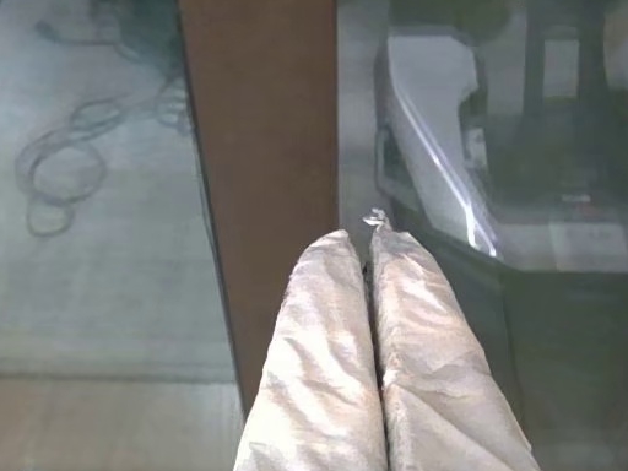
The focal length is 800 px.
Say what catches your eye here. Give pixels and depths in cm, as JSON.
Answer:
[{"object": "brown frame post", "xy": [253, 97], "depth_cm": 46.6}]

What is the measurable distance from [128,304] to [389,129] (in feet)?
1.04

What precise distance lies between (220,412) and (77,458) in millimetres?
218

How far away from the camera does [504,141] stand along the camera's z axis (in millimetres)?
581

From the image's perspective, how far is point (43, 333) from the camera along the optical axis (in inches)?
30.04

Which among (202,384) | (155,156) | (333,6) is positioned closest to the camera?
(333,6)

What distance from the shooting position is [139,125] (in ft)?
1.85

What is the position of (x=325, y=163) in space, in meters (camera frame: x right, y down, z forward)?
(0.005, -0.043, 0.504)

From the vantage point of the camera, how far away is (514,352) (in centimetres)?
77.7

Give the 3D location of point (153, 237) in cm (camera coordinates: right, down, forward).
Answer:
(-13.5, 0.3, 65.9)

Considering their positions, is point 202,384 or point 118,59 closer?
point 118,59

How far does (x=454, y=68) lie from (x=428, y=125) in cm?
4.7

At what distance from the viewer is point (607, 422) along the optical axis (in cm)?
90.3

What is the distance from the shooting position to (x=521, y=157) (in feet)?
1.95

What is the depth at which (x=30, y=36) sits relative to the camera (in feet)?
1.68

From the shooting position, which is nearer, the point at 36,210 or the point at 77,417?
the point at 36,210

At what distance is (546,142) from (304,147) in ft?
0.63

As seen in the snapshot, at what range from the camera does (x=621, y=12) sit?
1.666 ft
